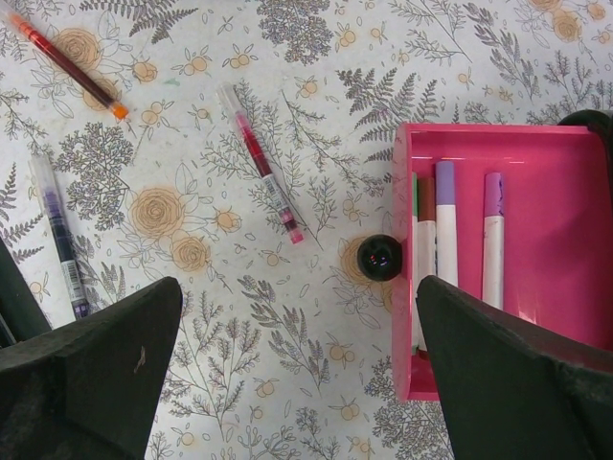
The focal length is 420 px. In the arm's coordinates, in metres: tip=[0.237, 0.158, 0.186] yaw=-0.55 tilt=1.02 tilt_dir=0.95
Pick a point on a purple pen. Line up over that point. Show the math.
Purple pen: pixel (41, 167)
Going straight down, the gripper lands at: (273, 289)
Gap right in the image ~ -0.176 m
Gap up in the image ~ 0.090 m
Image right, in the arm's axes = (cos(yaw), sin(yaw)) = (cos(-0.55), sin(-0.55)) = (0.853, -0.523)
Image up, in the arm's axes = (-sin(yaw), cos(yaw)) = (0.523, 0.853)
Move = gap right * image right + gap up * image up = -0.176 * (0.853, -0.523) + 0.090 * (0.523, 0.853) = (-0.103, 0.169) m
New position = tip + move = (0.237, 0.158) + (-0.103, 0.169) = (0.134, 0.327) m
Length of the move = sqrt((-0.103)**2 + 0.169**2) = 0.198 m
Lined up before the move (within 0.02 m)? 0.198 >= 0.02, so no
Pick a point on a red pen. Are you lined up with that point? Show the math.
Red pen: pixel (227, 96)
Going straight down, the gripper lands at: (273, 289)
Gap right in the image ~ -0.040 m
Gap up in the image ~ 0.153 m
Image right, in the arm's axes = (cos(yaw), sin(yaw)) = (cos(-0.55), sin(-0.55)) = (0.853, -0.523)
Image up, in the arm's axes = (-sin(yaw), cos(yaw)) = (0.523, 0.853)
Move = gap right * image right + gap up * image up = -0.040 * (0.853, -0.523) + 0.153 * (0.523, 0.853) = (0.046, 0.151) m
New position = tip + move = (0.237, 0.158) + (0.046, 0.151) = (0.283, 0.309) m
Length of the move = sqrt(0.046**2 + 0.151**2) = 0.158 m
Lined up (within 0.02 m)? 0.158 >= 0.02, so no
